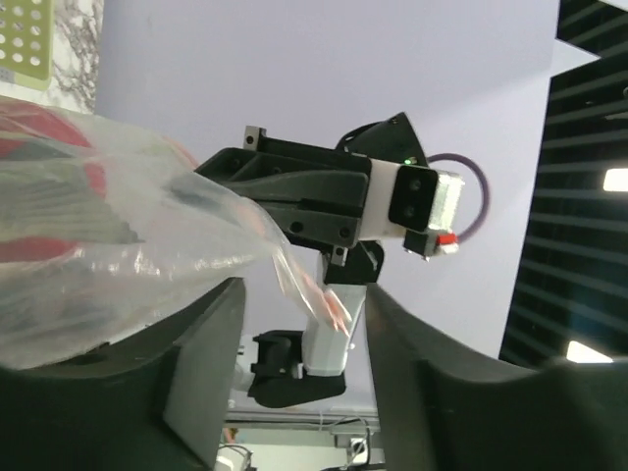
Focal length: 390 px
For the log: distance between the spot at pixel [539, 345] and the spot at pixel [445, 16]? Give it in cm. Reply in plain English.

Roughly 248.6 cm in a straight line.

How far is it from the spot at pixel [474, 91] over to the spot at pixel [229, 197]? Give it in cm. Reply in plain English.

Estimated: 82.4 cm.

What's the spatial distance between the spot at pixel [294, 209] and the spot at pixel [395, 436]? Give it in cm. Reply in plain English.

17.7 cm or so.

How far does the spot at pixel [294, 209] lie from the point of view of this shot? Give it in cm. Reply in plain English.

Around 24.6 cm.

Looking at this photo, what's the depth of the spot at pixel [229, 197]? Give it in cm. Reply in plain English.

Depth: 20.5 cm.

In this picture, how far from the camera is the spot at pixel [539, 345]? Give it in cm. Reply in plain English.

260.6 cm, roughly.

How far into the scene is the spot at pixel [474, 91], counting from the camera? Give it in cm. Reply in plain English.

Roughly 85.5 cm.

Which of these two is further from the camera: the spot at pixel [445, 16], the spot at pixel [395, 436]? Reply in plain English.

The more distant is the spot at pixel [445, 16].

